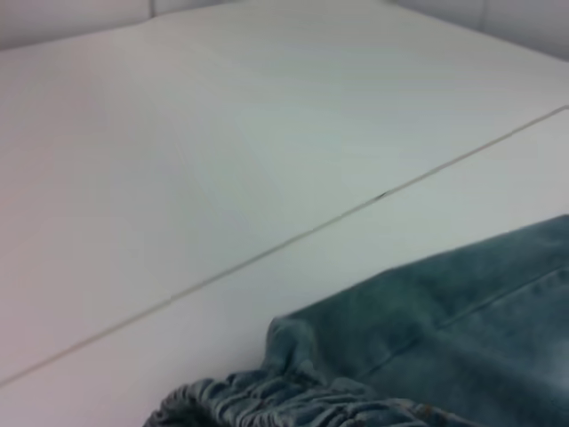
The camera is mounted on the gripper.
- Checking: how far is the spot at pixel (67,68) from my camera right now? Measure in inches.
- 29.6 in
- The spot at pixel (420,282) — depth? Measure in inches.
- 16.0 in
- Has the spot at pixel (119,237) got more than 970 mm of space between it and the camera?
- no
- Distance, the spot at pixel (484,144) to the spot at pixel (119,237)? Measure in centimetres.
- 40.0 cm
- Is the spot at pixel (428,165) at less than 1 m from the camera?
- yes
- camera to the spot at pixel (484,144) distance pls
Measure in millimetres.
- 601 mm
